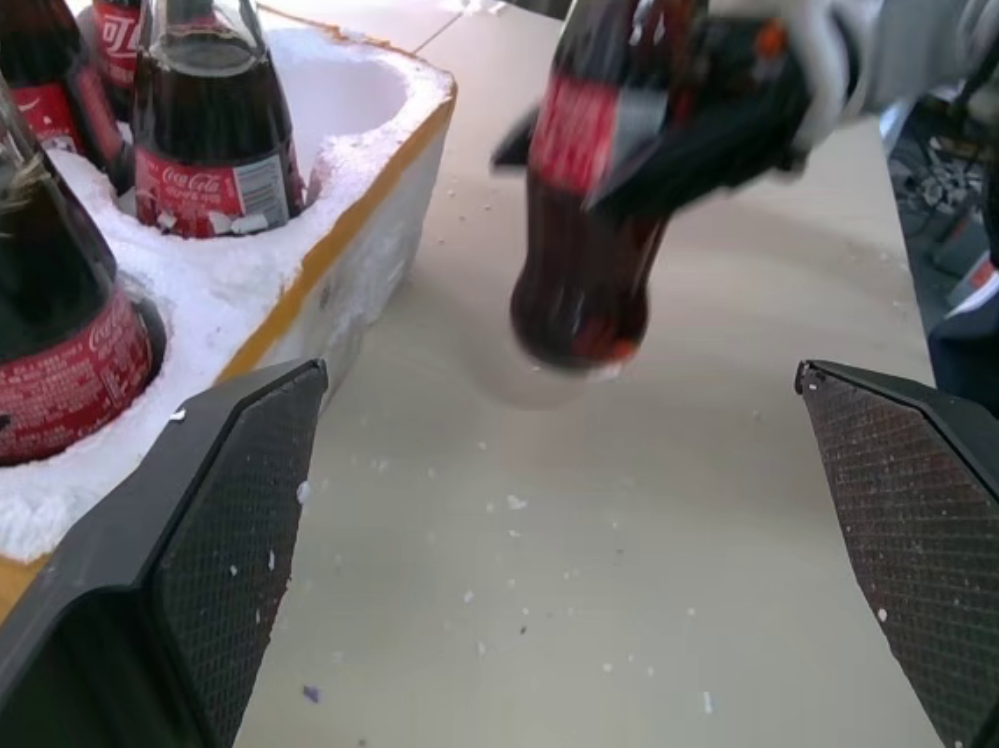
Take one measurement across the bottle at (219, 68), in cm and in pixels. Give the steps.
True size: about 3.8 cm
Edges: (137, 73), (272, 65)
Apparent size = sqrt((272 - 137)^2 + (73 - 65)^2) = 135 px
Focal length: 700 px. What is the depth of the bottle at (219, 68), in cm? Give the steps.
Distance = focal length * true size / apparent size = 700 * 3.8 / 135 = 19.7 cm
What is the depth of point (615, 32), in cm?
19.8
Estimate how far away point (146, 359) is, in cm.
18.2
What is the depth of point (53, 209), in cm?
15.2
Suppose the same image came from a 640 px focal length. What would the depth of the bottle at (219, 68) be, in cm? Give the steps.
Distance = focal length * true size / apparent size = 640 * 3.8 / 135 = 18.0 cm
